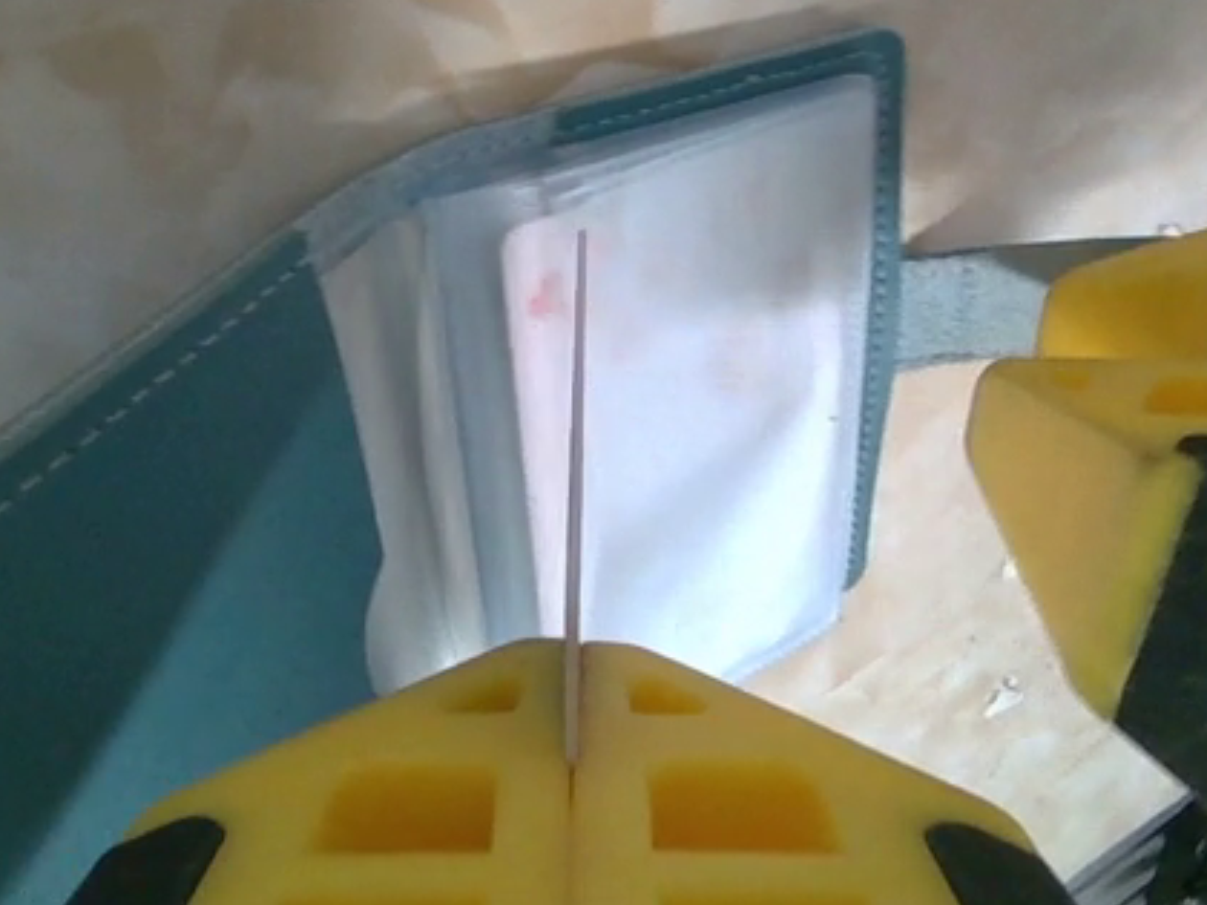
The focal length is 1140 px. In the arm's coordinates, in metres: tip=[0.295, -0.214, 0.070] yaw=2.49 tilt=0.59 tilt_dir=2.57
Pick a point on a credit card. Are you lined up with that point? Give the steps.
Credit card: pixel (579, 423)
Where the gripper would land: (336, 441)
Offset right in the picture ≈ 0.029 m
Offset up in the picture ≈ -0.003 m
Picture right, in the arm's axes = (cos(yaw), sin(yaw)) = (cos(2.49), sin(2.49)) = (-0.795, 0.606)
Picture up, in the arm's axes = (-sin(yaw), cos(yaw)) = (-0.606, -0.795)
Move = offset right · picture right + offset up · picture up = 0.029 · (-0.795, 0.606) + (-0.003) · (-0.606, -0.795) = (-0.021, 0.020) m
New position = tip + move = (0.295, -0.214) + (-0.021, 0.020) = (0.274, -0.194) m
Distance to move = √((-0.021)² + 0.020²) = 0.029 m
Lined up (within 0.02 m)? 0.029 ≥ 0.02, so no
